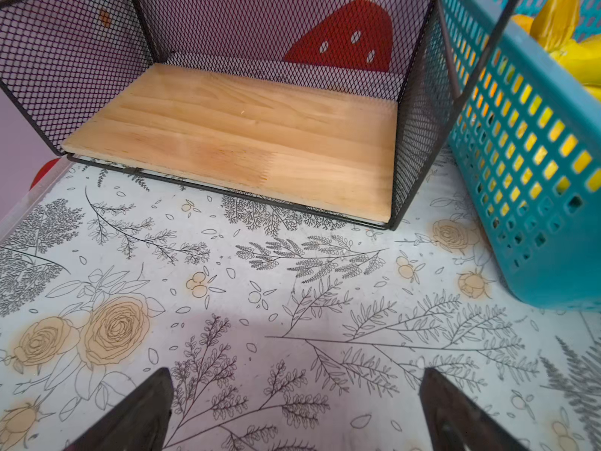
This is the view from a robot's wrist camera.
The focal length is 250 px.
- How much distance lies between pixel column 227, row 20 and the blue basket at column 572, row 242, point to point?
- 41.7 centimeters.
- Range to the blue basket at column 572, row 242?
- 12.0 centimeters.
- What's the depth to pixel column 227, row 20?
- 34.9 centimeters.
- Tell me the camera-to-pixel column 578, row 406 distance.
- 13.4 centimeters.
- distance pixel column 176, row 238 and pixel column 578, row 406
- 26.3 centimeters.
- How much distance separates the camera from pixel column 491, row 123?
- 17.5 centimeters.
